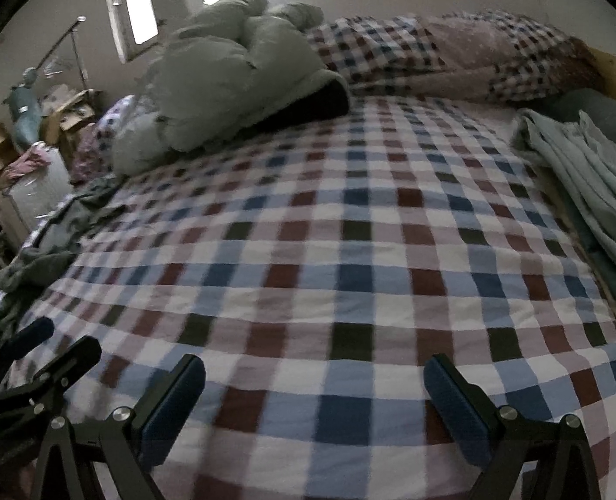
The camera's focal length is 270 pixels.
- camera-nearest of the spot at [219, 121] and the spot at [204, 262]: the spot at [204, 262]
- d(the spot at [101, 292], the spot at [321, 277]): 233 mm
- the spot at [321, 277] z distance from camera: 182 mm
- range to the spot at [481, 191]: 242 mm
